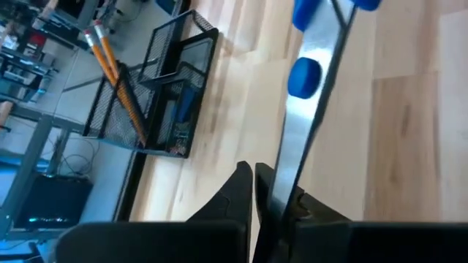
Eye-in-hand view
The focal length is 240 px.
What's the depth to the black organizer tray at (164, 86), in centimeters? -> It's 33.6 cm away.
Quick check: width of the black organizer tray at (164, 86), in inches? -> I'd say 4.4 in.
